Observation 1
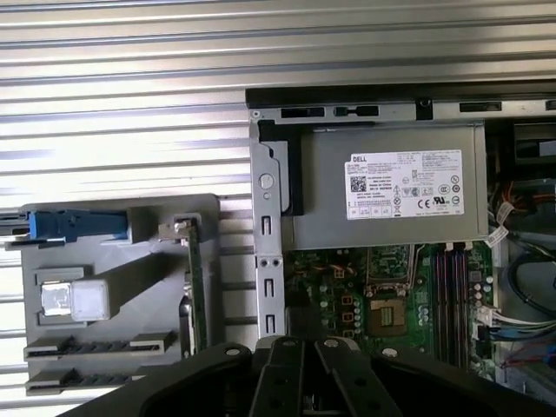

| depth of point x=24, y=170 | 374 millimetres. |
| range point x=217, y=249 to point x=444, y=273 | 244 millimetres. |
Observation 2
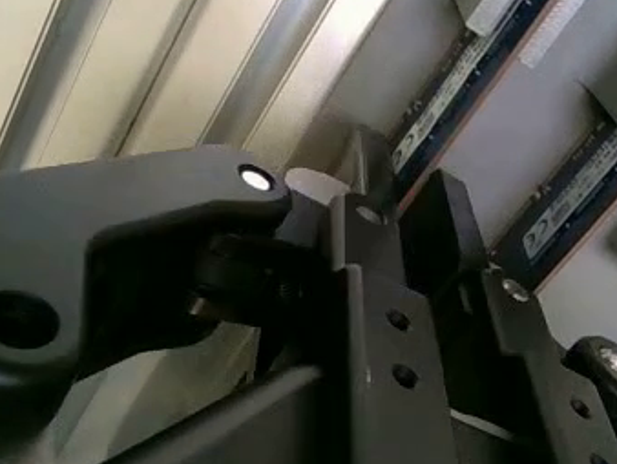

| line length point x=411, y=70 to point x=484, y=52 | 24 millimetres. |
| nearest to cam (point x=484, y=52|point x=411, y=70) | Point x=484, y=52. |
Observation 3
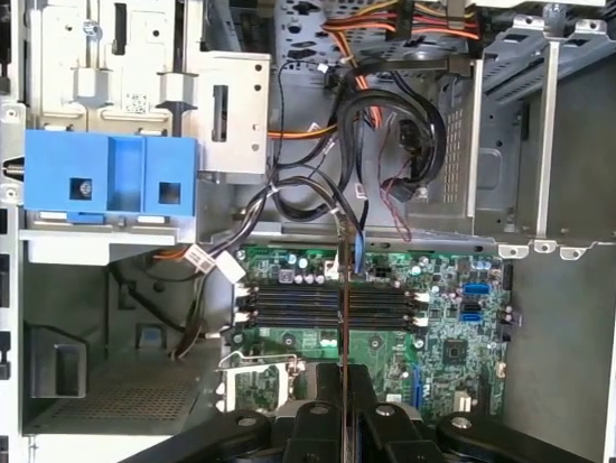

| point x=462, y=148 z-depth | 265 millimetres. |
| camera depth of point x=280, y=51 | 331 millimetres. |
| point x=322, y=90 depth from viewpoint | 383 millimetres. |
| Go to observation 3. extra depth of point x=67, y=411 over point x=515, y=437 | 157 millimetres. |
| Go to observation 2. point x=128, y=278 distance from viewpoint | 94 millimetres. |
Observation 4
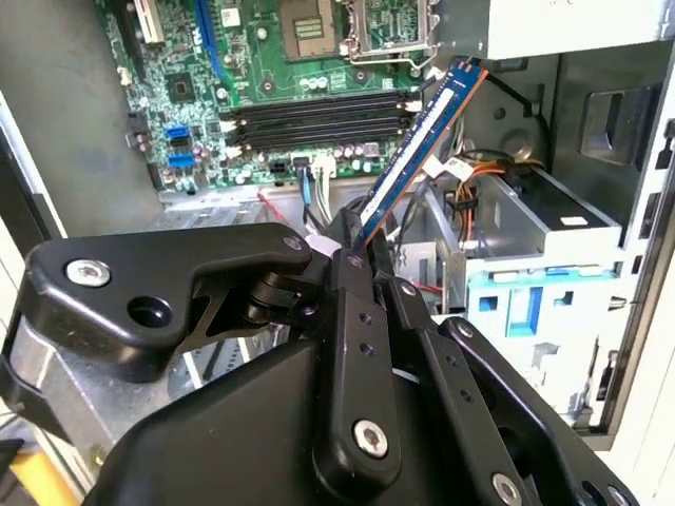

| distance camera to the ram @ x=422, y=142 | 140 millimetres. |
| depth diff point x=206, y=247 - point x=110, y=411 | 28 millimetres. |
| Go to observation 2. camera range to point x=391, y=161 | 146 millimetres. |
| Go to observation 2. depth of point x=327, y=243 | 112 millimetres. |
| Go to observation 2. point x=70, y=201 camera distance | 86 millimetres. |
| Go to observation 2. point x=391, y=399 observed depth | 77 millimetres. |
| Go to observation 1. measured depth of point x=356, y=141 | 221 millimetres. |
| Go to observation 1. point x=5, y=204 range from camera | 374 millimetres. |
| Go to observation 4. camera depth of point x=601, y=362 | 268 millimetres. |
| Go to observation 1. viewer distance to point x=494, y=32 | 365 millimetres. |
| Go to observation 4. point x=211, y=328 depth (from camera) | 99 millimetres. |
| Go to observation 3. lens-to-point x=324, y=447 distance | 95 millimetres. |
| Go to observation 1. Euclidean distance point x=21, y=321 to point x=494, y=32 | 606 millimetres. |
